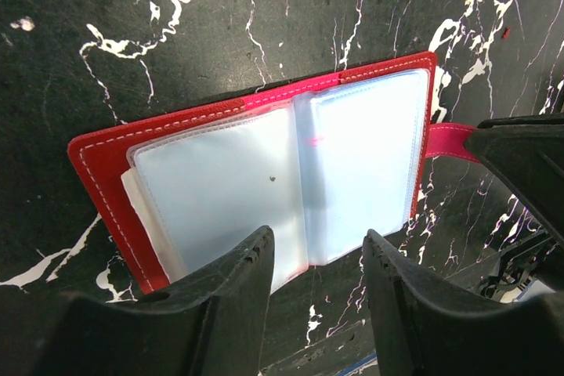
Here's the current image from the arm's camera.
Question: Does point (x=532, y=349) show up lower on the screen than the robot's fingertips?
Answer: Yes

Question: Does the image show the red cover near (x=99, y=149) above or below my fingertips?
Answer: Above

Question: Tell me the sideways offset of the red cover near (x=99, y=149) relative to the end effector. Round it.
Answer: Left by 7 centimetres

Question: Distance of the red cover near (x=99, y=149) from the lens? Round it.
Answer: 11 centimetres

